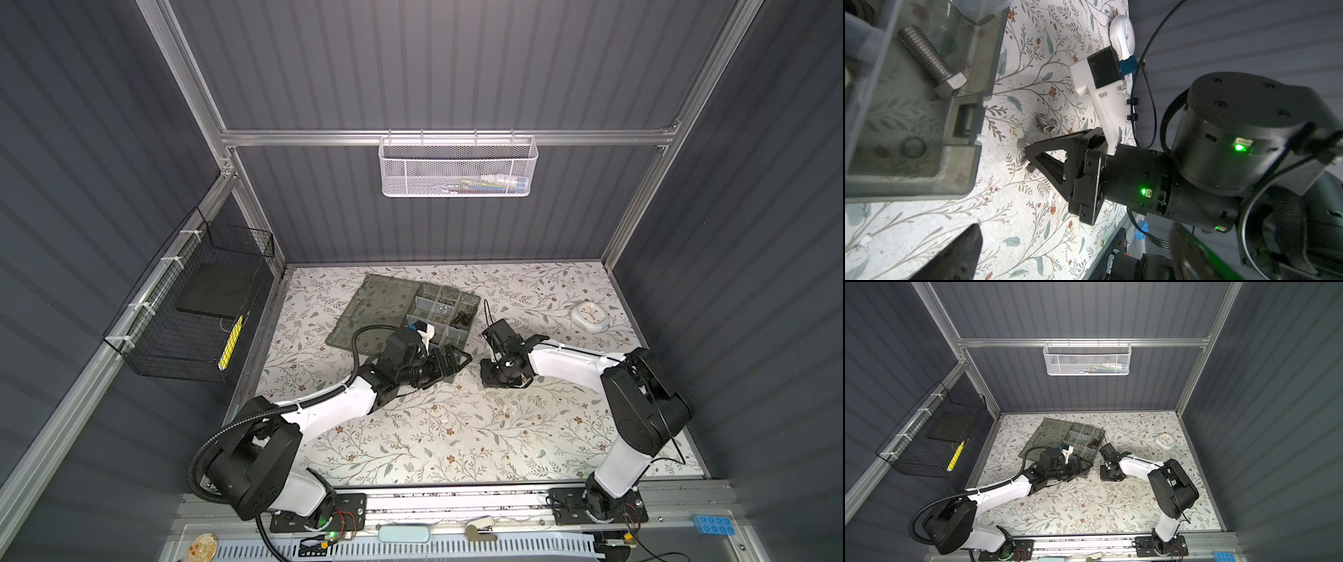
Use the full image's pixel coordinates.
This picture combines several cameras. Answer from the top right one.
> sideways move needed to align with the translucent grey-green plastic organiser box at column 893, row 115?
left: 130 mm
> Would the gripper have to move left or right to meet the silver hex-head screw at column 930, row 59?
left
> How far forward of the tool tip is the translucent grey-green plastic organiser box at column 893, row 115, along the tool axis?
66 mm
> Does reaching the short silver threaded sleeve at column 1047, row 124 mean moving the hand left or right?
left
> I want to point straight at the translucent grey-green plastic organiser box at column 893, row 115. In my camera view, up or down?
up
